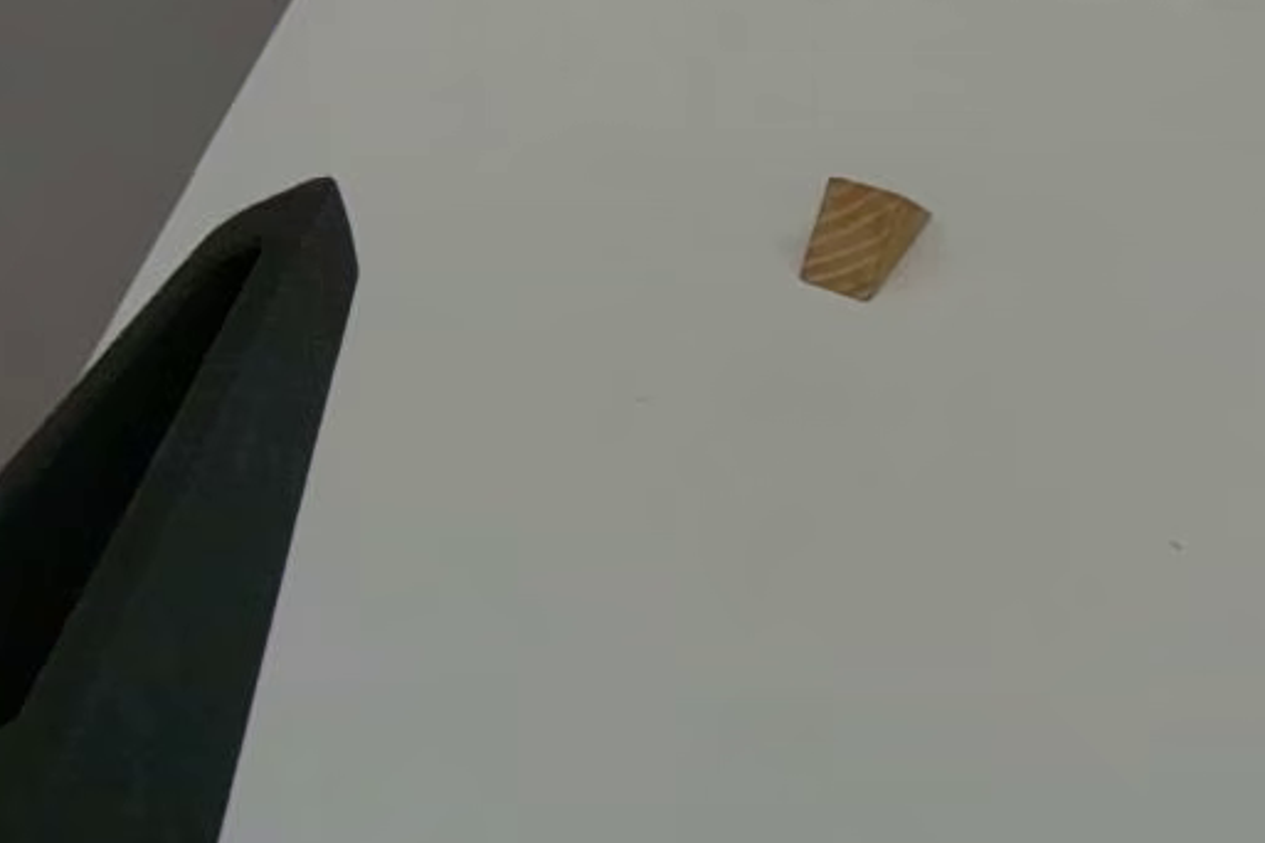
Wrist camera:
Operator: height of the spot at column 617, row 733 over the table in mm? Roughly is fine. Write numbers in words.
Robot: Zero millimetres.
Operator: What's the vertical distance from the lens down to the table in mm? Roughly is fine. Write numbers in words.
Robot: Three hundred twenty-two millimetres.
